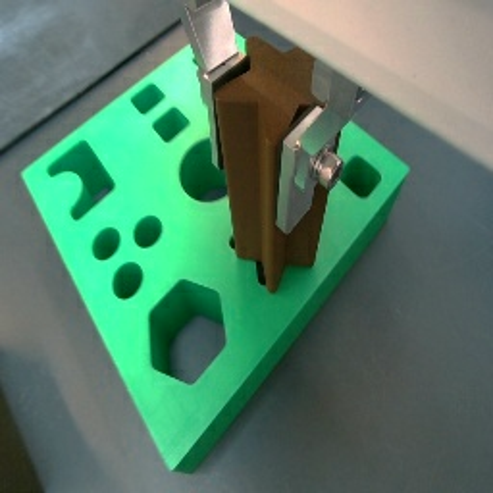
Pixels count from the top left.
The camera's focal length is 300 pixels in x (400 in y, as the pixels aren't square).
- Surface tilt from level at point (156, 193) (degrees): 1 degree
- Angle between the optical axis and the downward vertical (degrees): 31 degrees
